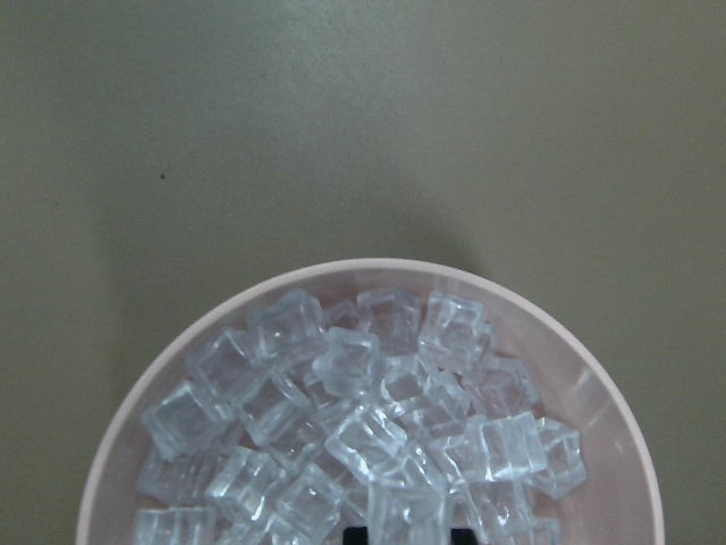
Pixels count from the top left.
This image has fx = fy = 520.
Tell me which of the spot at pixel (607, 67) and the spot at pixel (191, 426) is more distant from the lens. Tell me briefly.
The spot at pixel (607, 67) sits farther back.
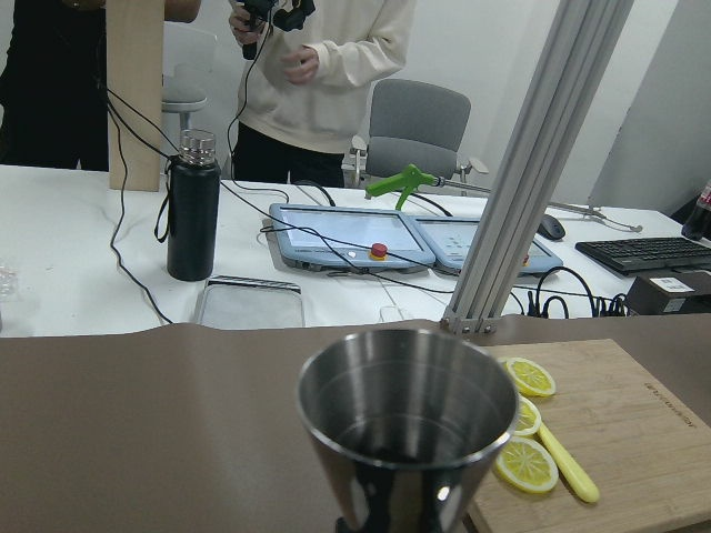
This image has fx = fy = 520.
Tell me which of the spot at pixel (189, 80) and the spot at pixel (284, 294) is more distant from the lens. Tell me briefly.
The spot at pixel (189, 80) sits farther back.
